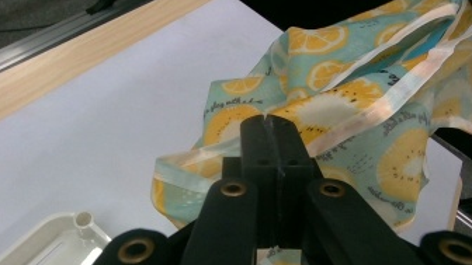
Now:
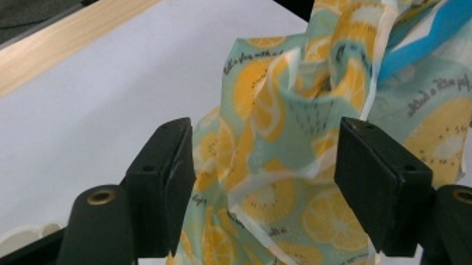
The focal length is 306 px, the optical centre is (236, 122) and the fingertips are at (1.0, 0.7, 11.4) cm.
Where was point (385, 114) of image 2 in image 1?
[367, 130]
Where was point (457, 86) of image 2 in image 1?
[418, 119]
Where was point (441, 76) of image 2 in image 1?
[406, 110]
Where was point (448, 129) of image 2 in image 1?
[413, 151]
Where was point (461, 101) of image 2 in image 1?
[421, 131]
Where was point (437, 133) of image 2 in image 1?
[405, 154]
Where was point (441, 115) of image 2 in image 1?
[407, 139]
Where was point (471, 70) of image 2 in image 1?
[427, 111]
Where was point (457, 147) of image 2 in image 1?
[420, 168]
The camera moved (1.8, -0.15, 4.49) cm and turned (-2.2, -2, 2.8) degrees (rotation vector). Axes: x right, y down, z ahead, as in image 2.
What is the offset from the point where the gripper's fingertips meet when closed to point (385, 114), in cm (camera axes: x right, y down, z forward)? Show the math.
Match in image 1: (367, 130)
Lens distortion: small
Without the rotation = (367, 130) rotated by (2.2, 2, -2.8) degrees = (380, 112)
Parallax in x = 380 − 385 = -5 px, too small to triangulate
Depth ≈ 13.4 cm
Right of the camera = (x − centre x) × depth / focal length = (385 − 236) × 13.4 / 306 = 6.5 cm
Down from the camera = (y − centre y) × depth / focal length = (114 − 122) × 13.4 / 306 = -0.4 cm
From the fingertips = (right, down, depth) − fingertips = (6.5, -0.4, 13.4) − (1.0, 0.7, 11.4) = (5.5, -1.1, 2.0) cm
Would the fingertips close on that exact spot? no
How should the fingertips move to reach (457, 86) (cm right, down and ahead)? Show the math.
Match in image 1: (418, 119)
Lens distortion: small
Without the rotation = (418, 119) rotated by (2.2, 2, -2.8) degrees = (432, 98)
Parallax in x = 432 − 457 = -25 px
Pixels from centre = 432 − 236 = 196 px
Depth = (focal length × move right − pixels from centre × move ahead) / parallax = (306 × 1.8 − 196 × 4.49) / (-25) = (550.8 − 880.04) / (-25) = -329.24 / (-25) = 13.2 cm
Right of the camera = (x − centre x) × depth / focal length = (457 − 236) × 13.2 / 306 = 9.5 cm
Down from the camera = (y − centre y) × depth / focal length = (86 − 122) × 13.2 / 306 = -1.6 cm
From the fingertips = (right, down, depth) − fingertips = (9.5, -1.6, 13.2) − (1.0, 0.7, 11.4) = (8.5, -2.3, 1.8) cm
Would the fingertips close on that exact spot? no
